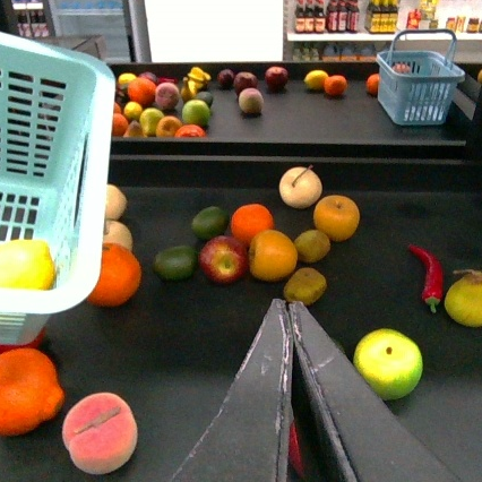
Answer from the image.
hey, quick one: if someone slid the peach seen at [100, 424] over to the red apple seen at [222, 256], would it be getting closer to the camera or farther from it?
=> farther
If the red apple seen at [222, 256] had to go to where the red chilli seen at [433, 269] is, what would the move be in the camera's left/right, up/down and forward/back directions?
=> right: 351 mm, down: 25 mm, forward: 21 mm
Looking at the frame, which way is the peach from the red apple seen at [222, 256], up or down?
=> down
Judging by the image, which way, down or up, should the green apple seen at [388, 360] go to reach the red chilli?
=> up
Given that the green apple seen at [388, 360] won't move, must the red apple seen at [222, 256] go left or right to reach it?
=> right
